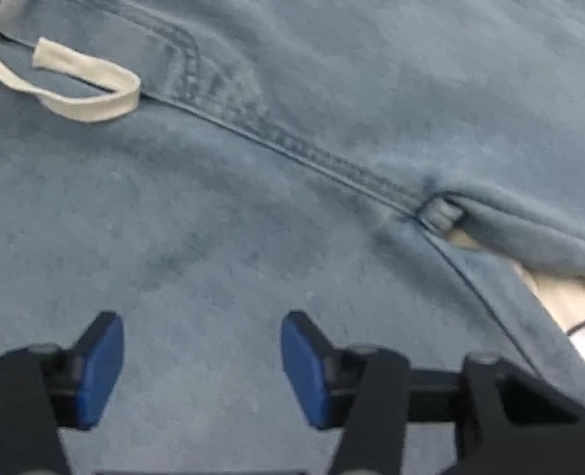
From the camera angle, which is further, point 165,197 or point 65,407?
point 165,197

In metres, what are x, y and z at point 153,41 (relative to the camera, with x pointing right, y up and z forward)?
(-0.055, 0.079, 0.205)

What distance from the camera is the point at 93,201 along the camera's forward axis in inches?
8.47

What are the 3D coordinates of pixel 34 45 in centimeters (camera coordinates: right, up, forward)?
(-10.4, 7.7, 19.6)

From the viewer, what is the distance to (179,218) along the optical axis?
224mm

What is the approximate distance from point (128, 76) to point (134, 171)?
4.0 centimetres

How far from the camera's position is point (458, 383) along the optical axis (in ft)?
0.312

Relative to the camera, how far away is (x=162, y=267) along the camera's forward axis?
0.225 m

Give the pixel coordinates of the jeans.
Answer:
(280, 58)

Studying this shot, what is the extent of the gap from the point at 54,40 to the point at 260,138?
0.095 meters

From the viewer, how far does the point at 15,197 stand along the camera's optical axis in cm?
20.8

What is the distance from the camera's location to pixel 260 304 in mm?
233

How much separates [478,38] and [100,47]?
175 mm

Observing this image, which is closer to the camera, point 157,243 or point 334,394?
point 334,394

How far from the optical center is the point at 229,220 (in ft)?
0.751

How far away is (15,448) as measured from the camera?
64 mm

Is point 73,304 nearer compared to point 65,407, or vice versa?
point 65,407

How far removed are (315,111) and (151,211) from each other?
81mm
